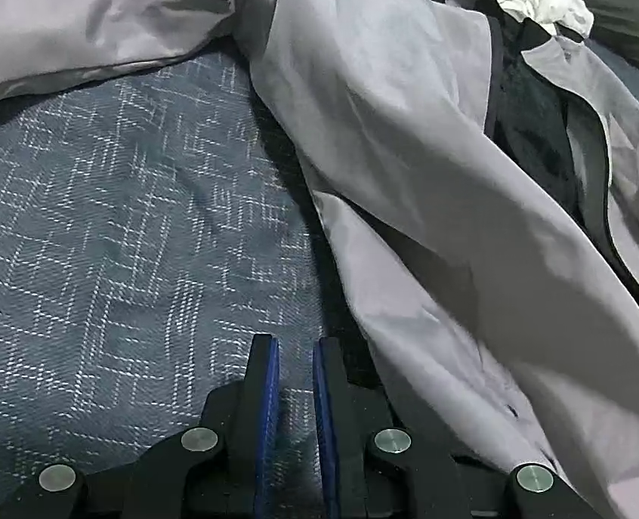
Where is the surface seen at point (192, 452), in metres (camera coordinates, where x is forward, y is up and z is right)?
(0.077, -0.035, -0.022)

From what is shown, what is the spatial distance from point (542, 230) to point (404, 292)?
55mm

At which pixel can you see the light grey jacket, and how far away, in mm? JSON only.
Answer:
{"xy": [405, 132], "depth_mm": 155}

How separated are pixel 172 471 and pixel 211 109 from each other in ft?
0.544

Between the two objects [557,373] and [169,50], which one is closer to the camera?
[557,373]

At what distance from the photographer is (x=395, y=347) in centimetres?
14.8

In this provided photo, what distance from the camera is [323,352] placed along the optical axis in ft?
0.384

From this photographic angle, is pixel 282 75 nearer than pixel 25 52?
No

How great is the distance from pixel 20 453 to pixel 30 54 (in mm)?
135

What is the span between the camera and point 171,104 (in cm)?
18.7

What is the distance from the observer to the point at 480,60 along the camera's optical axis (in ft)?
0.879

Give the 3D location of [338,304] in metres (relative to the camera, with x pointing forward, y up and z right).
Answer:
(0.192, -0.018, 0.008)

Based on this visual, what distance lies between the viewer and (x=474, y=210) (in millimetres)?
152

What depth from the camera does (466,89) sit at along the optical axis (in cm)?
25.8

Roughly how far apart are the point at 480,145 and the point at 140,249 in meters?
0.122

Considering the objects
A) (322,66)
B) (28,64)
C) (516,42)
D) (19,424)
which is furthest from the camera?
(516,42)

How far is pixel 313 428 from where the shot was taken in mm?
158

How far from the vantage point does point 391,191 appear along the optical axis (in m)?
0.168
